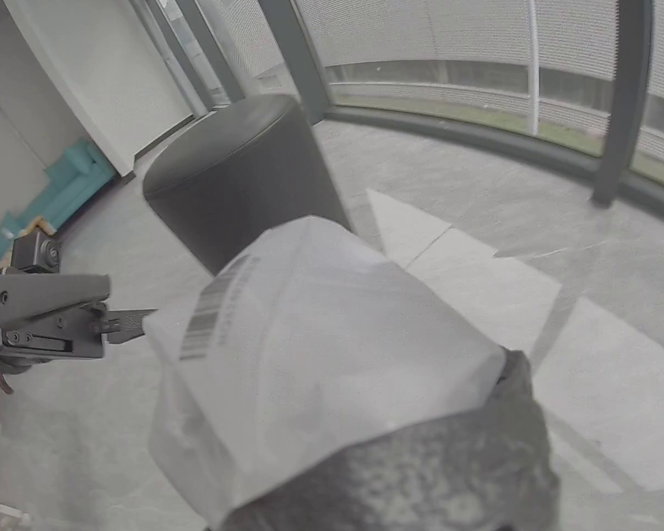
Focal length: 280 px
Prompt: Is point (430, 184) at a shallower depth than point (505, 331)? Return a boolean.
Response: false

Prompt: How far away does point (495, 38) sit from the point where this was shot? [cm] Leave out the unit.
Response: 62.7

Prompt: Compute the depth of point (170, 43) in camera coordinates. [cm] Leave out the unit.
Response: 251.3

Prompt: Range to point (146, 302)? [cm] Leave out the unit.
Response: 99.7

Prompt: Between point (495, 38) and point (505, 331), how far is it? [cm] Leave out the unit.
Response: 82.1

